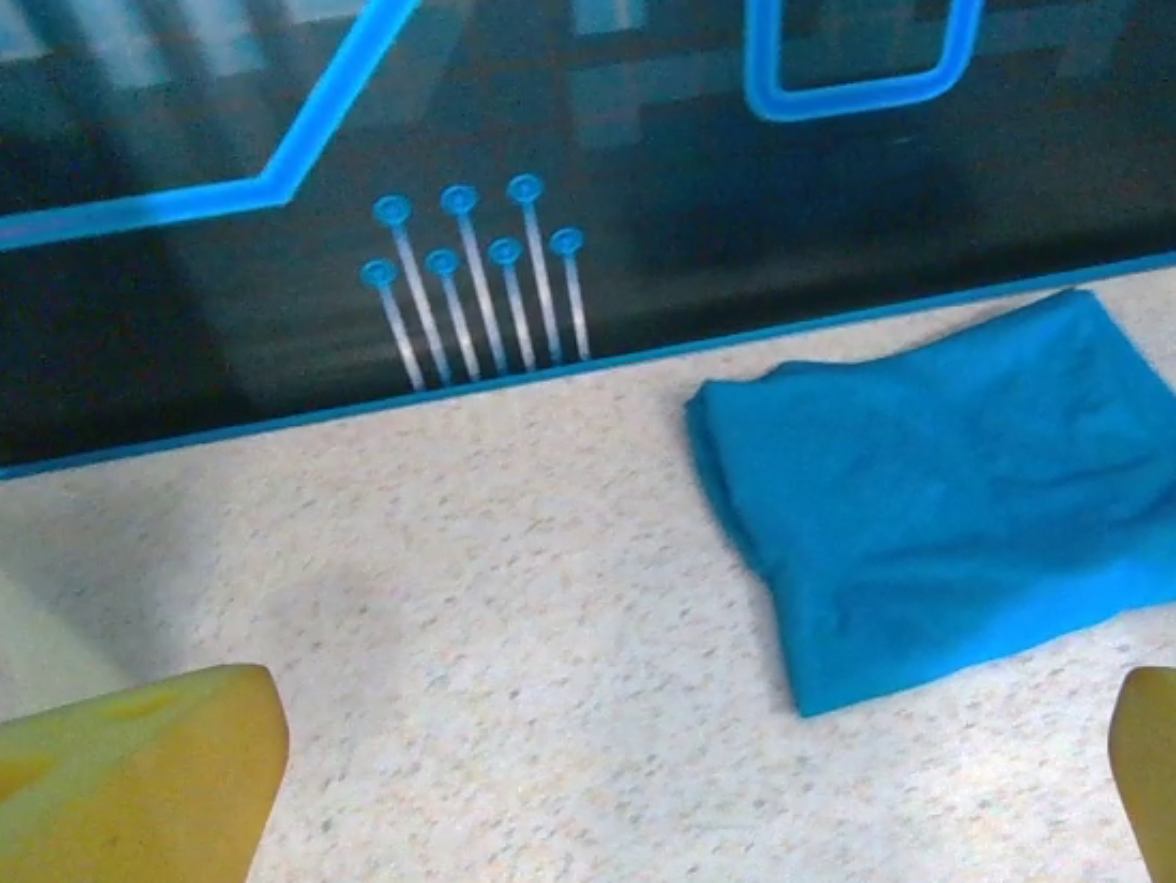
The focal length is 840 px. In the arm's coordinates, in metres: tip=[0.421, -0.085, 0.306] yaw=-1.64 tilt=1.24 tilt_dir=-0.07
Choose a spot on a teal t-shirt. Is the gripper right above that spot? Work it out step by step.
Teal t-shirt: pixel (990, 498)
Spot straight below the gripper: below the image
Gap right in the image ≈ 0.157 m
Gap up in the image ≈ 0.236 m
Image right, in the arm's axes = (cos(yaw), sin(yaw)) = (cos(-1.64), sin(-1.64)) = (-0.069, -0.998)
Image up, in the arm's axes = (-sin(yaw), cos(yaw)) = (0.998, -0.069)
Move = gap right * image right + gap up * image up = 0.157 * (-0.069, -0.998) + 0.236 * (0.998, -0.069) = (0.225, -0.173) m
New position = tip + move = (0.421, -0.085) + (0.225, -0.173) = (0.646, -0.258) m
Length of the move = sqrt(0.225^2 + (-0.173)^2) = 0.284 m
Lined up (within 0.02 m)? 0.284 >= 0.02, so no
